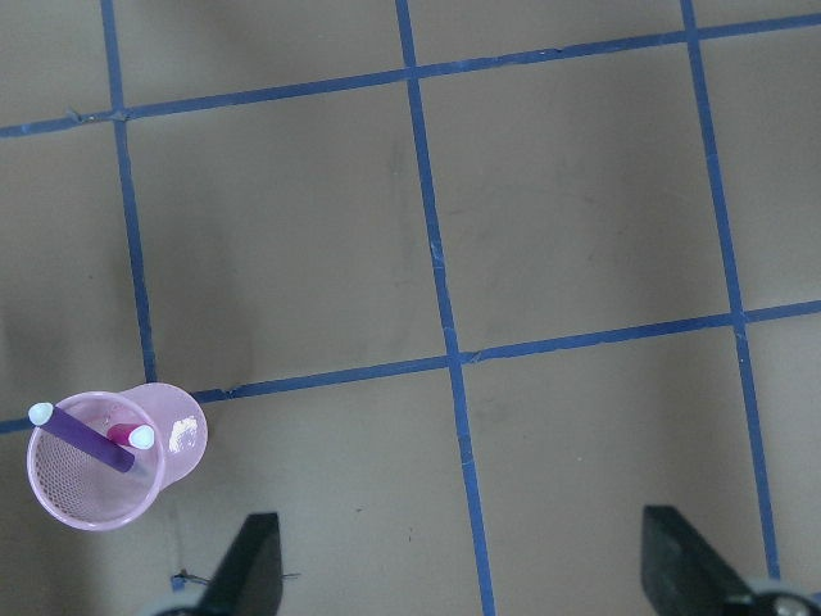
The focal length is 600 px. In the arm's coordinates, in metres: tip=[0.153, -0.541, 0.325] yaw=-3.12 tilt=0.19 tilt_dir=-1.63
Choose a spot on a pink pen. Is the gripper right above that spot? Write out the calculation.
Pink pen: at (132, 435)
Where the gripper would land: (424, 412)
Error right in the image ≈ -0.185 m
Error up in the image ≈ 0.001 m
Image right, in the arm's axes = (cos(yaw), sin(yaw)) = (cos(-3.12), sin(-3.12)) = (-1.000, -0.022)
Image up, in the arm's axes = (-sin(yaw), cos(yaw)) = (0.022, -1.000)
Move = error right × image right + error up × image up = -0.185 × (-1.000, -0.022) + 0.001 × (0.022, -1.000) = (0.185, 0.003) m
New position = tip + move = (0.153, -0.541) + (0.185, 0.003) = (0.338, -0.538) m
Length of the move = √(0.185² + 0.003²) = 0.185 m
Lined up (within 0.02 m)? 0.185 ≥ 0.02, so no
